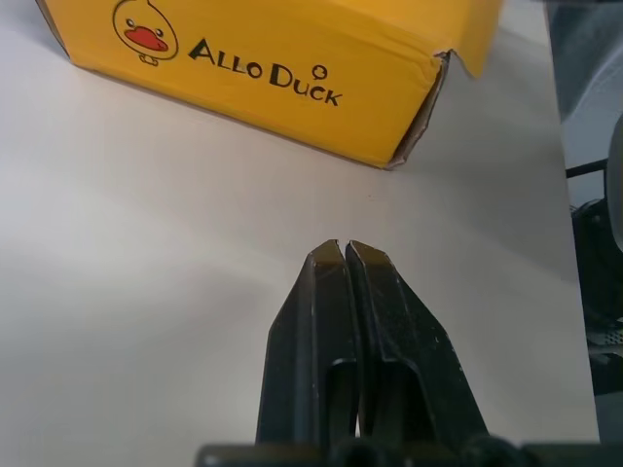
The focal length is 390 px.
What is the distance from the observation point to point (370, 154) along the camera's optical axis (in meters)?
0.181

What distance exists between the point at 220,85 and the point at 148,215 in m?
0.065

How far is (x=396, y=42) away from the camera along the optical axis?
0.133 metres

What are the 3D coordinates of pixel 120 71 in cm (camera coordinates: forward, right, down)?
(17.3, -8.7, -7.5)

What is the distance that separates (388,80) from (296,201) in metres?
0.062

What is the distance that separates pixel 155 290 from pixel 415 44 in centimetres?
12.6

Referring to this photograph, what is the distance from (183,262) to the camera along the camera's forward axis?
143 millimetres

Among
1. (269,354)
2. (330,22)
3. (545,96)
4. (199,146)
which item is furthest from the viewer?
(545,96)

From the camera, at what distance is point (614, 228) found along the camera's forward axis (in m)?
0.233

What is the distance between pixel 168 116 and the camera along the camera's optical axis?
0.176 meters

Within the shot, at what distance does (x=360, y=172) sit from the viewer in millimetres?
185

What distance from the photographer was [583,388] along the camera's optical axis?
0.536 feet

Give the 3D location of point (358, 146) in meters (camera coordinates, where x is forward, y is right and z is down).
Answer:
(0.178, 0.022, -0.041)

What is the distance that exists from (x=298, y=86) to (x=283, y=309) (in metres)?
0.112

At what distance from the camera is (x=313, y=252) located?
0.084 metres

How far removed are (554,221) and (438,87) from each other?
0.117m

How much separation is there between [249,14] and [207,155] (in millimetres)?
60

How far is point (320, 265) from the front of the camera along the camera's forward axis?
78mm

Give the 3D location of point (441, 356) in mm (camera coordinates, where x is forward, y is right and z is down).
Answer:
(62, 21, 20)

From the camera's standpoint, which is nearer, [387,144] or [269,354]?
[269,354]

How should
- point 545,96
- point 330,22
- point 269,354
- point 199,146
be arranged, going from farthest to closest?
point 545,96 > point 199,146 > point 330,22 > point 269,354

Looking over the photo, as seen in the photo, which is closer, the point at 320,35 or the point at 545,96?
the point at 320,35

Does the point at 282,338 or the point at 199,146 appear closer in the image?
the point at 282,338
